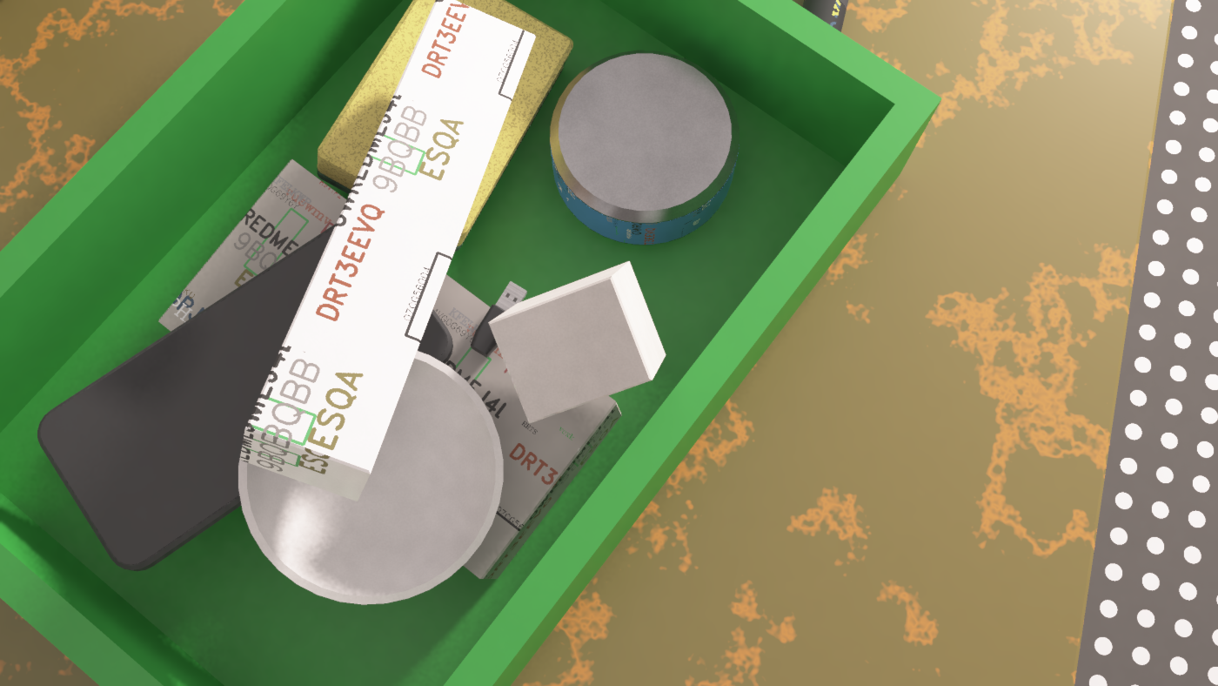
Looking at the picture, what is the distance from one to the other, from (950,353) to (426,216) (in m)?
0.248

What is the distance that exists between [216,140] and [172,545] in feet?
0.592

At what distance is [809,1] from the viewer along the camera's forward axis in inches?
22.46

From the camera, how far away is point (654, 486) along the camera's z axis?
48.5cm

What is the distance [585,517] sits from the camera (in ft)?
1.455

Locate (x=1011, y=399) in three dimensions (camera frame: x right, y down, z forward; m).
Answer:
(0.180, 0.025, 0.533)

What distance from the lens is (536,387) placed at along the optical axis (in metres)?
0.434

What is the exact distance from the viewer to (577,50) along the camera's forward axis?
0.579 meters

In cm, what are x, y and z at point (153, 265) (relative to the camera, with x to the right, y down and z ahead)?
(-20.9, -3.5, 54.7)

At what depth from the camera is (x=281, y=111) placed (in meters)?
0.557

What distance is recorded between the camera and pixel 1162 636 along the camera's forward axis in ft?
4.204

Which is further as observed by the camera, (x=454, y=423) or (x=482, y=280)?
(x=482, y=280)

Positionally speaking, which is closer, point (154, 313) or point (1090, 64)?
point (154, 313)

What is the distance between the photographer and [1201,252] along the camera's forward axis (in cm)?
140.6

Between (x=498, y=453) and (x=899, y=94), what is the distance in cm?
22.1

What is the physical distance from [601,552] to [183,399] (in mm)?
177

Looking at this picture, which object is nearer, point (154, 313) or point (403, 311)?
point (403, 311)
